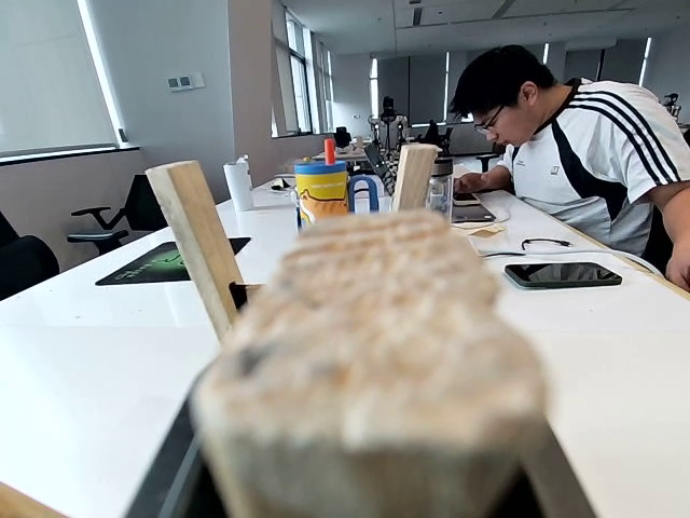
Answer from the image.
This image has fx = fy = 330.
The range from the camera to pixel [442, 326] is 0.064 m.
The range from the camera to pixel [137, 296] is 0.583 m.
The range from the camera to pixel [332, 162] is 0.493 m.
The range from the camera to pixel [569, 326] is 0.414 m.
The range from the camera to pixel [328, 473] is 0.050 m.
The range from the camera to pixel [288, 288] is 0.071 m.
